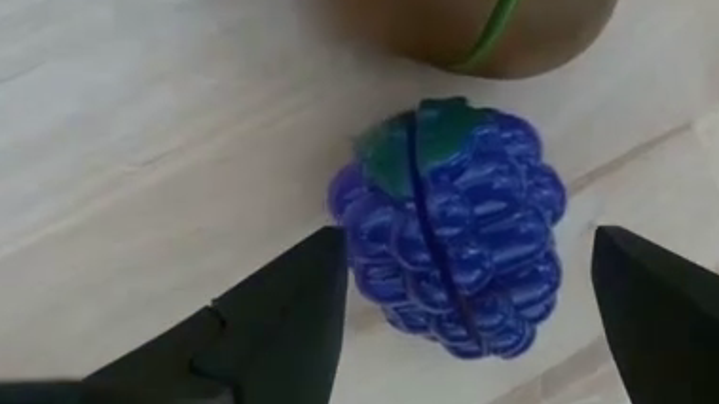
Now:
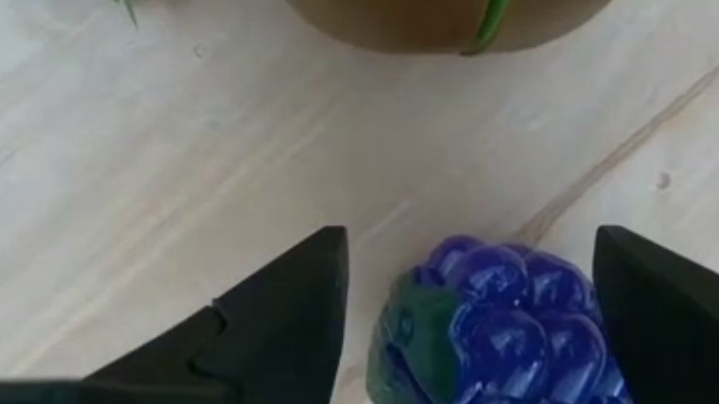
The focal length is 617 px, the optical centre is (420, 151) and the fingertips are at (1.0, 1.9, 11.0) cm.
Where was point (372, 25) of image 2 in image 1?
[387, 24]
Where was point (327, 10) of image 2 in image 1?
[352, 5]
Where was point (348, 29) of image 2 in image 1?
[365, 24]
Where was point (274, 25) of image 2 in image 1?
[291, 15]
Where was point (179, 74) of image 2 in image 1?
[200, 36]
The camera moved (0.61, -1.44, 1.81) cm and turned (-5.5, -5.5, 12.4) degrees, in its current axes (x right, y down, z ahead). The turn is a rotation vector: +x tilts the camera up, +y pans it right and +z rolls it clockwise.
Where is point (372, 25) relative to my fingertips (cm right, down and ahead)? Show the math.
Match in image 1: (387, 24)
Lens distortion: small
Corrected for the turn = (387, 24) rotated by (5.5, 5.5, -12.4) degrees = (412, -34)
Parallax in y = -34 - 25 = -59 px
Pixels from centre = -34 - 151 = -185 px
Depth = (focal length * move down - pixels from centre * move ahead) / parallax = (617 * (-1.44) - (-185) * 1.81) / (-59) = (-888.48 - (-334.85)) / (-59) = -553.63 / (-59) = 9.4 cm
Right of the camera = (x - centre x) * depth / focal length = (372 - 420) * 9.4 / 617 = -0.7 cm
Down from the camera = (y - centre y) * depth / focal length = (25 - 151) * 9.4 / 617 = -1.9 cm
From the fingertips = (right, down, depth) - fingertips = (-0.7, -1.9, 9.4) - (1.0, 1.9, 11.0) = (-1.7, -3.8, -1.6) cm
Between the fingers? no
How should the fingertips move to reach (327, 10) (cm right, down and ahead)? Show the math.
Match in image 1: (352, 5)
Lens distortion: small
Corrected for the turn = (352, 5) rotated by (5.5, 5.5, -12.4) degrees = (373, -45)
Parallax in y = -45 - 10 = -55 px
Pixels from centre = -45 - 151 = -196 px
Depth = (focal length * move down - pixels from centre * move ahead) / parallax = (617 * (-1.44) - (-196) * 1.81) / (-55) = (-888.48 - (-354.76)) / (-55) = -533.72 / (-55) = 9.7 cm
Right of the camera = (x - centre x) * depth / focal length = (327 - 420) * 9.7 / 617 = -1.5 cm
Down from the camera = (y - centre y) * depth / focal length = (10 - 151) * 9.7 / 617 = -2.2 cm
From the fingertips = (right, down, depth) - fingertips = (-1.5, -2.2, 9.7) - (1.0, 1.9, 11.0) = (-2.5, -4.1, -1.3) cm
Between the fingers? no
